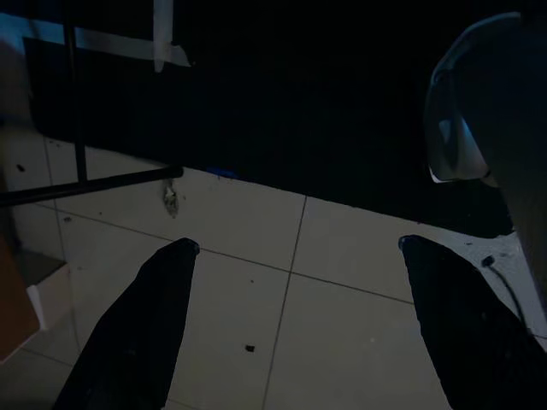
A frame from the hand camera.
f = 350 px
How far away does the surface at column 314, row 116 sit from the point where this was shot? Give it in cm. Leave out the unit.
56.1

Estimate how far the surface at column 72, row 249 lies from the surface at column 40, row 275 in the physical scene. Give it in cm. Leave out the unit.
9.5

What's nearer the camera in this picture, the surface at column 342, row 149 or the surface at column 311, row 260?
surface at column 342, row 149

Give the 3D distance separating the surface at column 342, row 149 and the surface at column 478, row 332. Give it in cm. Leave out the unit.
51.9

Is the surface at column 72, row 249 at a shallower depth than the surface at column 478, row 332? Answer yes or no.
No

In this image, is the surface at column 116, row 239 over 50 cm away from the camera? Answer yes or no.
Yes

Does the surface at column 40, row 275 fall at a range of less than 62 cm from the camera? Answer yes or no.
No

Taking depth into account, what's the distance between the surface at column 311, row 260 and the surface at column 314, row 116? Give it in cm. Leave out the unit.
29.0

